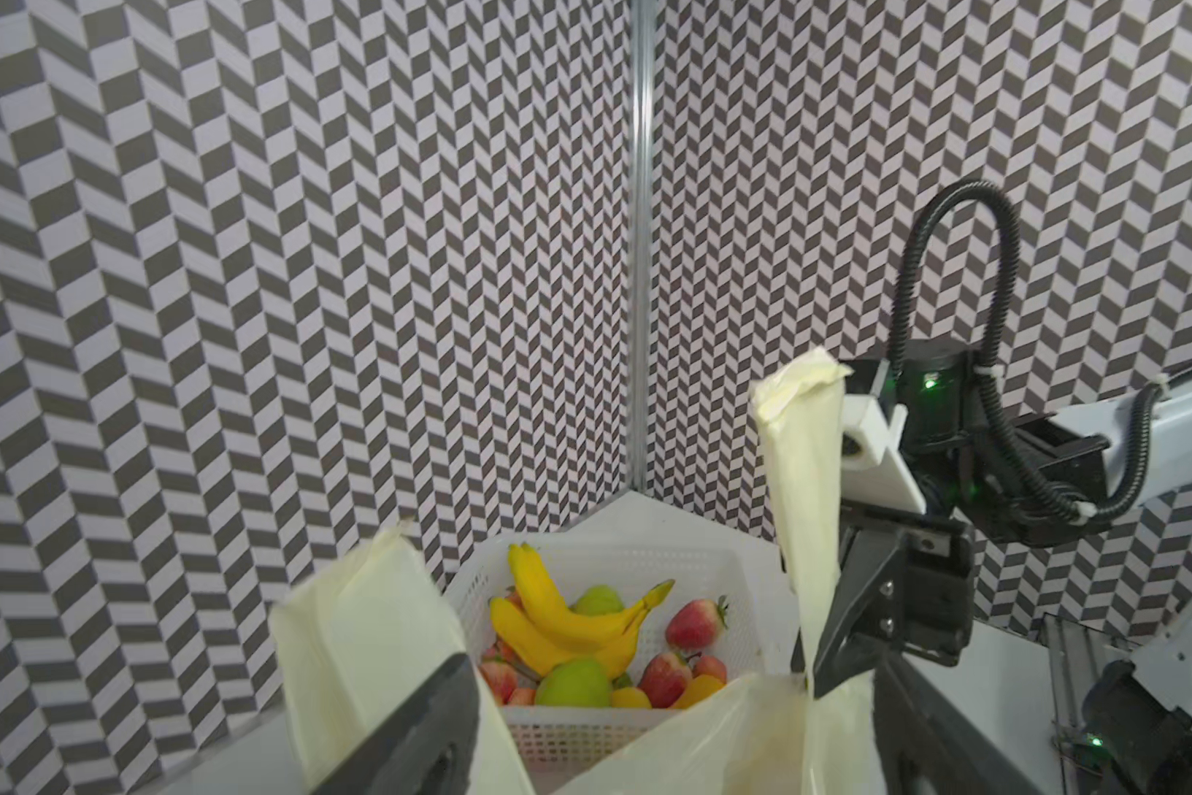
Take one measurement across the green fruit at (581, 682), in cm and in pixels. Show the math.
Physical size ≈ 6.5 cm
Edge pixels: (540, 682), (609, 682)
Size in the image = 609 - 540 = 69 px
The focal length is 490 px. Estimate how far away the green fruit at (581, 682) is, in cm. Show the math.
Depth = focal length * physical size / size in the image = 490 * 6.5 / 69 = 46.2 cm
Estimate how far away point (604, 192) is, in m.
0.831
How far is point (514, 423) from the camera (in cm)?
76.2
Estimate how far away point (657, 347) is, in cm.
94.5
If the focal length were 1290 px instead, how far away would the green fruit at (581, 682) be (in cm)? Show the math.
Depth = focal length * physical size / size in the image = 1290 * 6.5 / 69 = 121.5 cm
